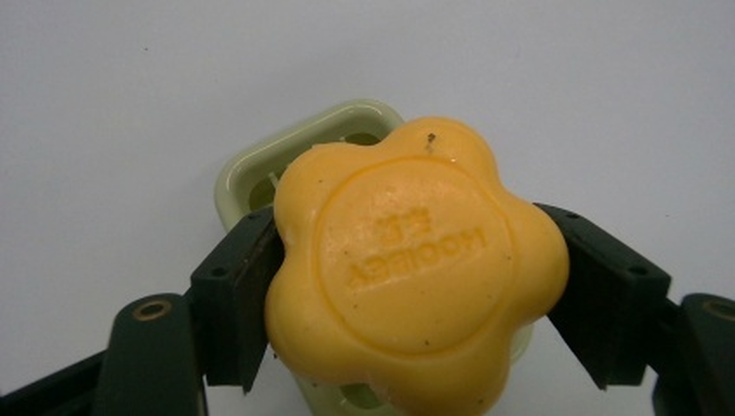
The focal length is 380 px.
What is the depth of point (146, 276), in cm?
16.7
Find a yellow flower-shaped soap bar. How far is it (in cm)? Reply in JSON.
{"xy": [425, 267], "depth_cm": 6.4}
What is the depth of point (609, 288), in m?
0.07
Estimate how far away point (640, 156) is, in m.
0.19
